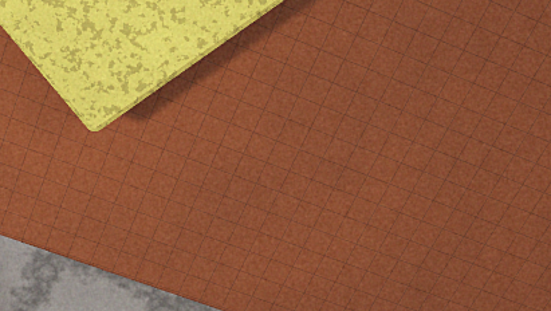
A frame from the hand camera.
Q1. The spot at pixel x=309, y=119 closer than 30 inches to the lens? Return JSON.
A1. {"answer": true}

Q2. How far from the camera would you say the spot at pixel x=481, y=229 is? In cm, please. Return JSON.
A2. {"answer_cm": 37.0}

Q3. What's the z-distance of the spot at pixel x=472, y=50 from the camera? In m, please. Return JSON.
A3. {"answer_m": 0.340}

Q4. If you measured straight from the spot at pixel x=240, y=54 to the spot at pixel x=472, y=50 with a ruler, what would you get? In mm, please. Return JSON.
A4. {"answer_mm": 83}

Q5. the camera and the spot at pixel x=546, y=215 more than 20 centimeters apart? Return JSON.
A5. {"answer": true}

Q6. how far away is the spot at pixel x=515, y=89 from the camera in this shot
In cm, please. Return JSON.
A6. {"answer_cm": 34.7}

